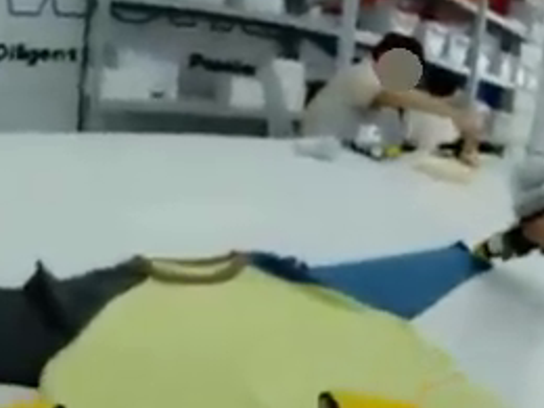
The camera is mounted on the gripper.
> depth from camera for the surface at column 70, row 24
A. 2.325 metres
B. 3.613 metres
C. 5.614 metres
A
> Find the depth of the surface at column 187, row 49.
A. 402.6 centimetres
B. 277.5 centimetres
B
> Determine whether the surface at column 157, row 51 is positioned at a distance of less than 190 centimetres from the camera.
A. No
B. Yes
A
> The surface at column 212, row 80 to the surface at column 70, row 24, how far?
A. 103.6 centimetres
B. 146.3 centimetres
A
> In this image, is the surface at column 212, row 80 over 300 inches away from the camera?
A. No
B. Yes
A
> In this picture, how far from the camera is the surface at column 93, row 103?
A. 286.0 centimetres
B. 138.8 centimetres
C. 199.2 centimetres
C
